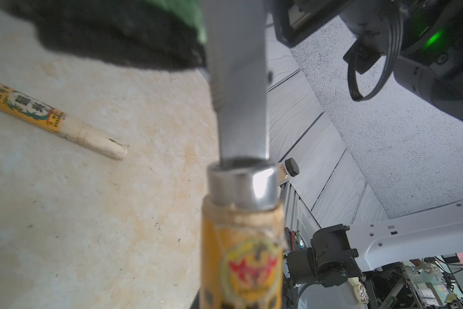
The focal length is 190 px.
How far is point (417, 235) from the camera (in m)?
0.260
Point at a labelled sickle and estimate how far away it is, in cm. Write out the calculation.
Position in the image: (17, 106)
Edges: (37, 125), (47, 104)
Size in pixels = √((47 - 37)² + (125 - 104)²) = 23 px
Real size ≈ 2.2 cm
Distance from the camera = focal length × real size / size in pixels = 190 × 2.2 / 23 = 18.2 cm
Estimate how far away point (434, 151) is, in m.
0.478
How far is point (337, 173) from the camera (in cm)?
59.3
